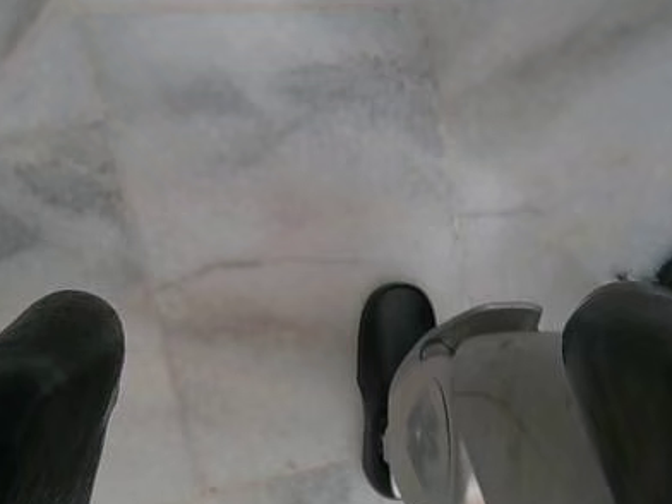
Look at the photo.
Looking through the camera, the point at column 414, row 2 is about 57 cm away.
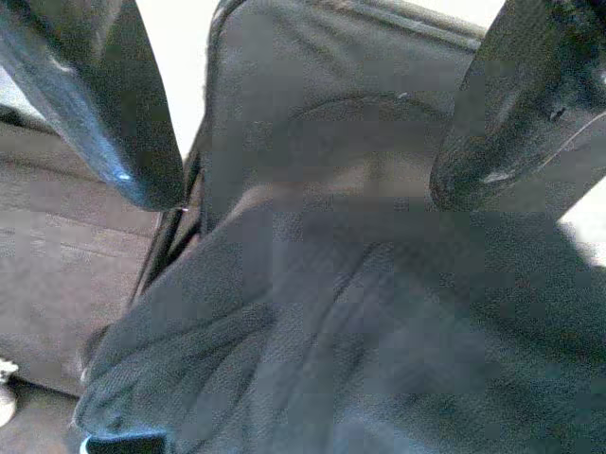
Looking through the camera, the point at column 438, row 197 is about 9 cm away.
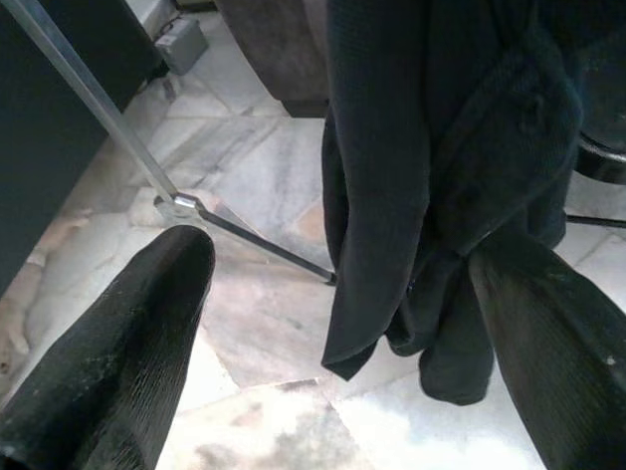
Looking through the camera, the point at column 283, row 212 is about 92 cm away.
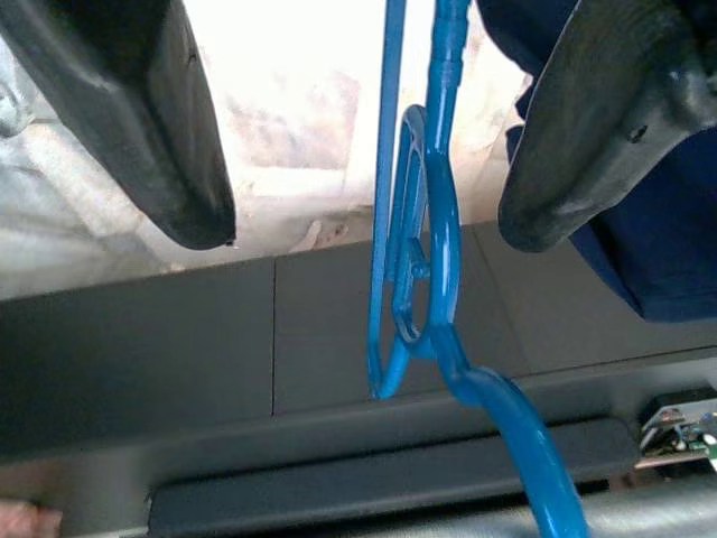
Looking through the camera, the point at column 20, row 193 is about 87 cm away.
